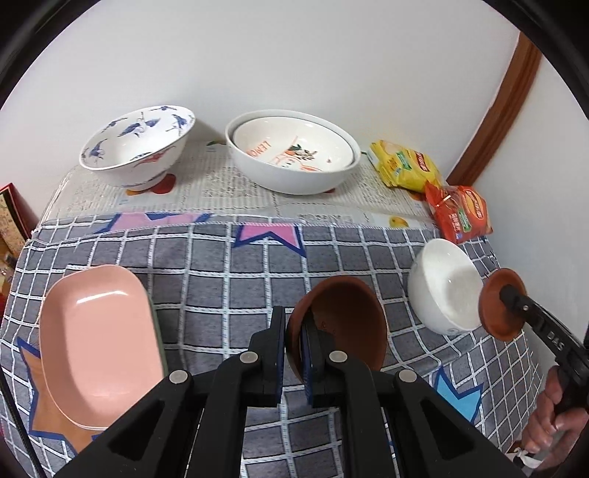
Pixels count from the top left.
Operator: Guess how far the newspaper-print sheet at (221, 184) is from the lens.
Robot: approx. 0.30 metres
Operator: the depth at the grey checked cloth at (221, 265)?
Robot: approx. 0.23 metres
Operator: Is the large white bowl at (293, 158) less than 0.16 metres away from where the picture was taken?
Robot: no
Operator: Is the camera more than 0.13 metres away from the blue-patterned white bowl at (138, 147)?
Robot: yes
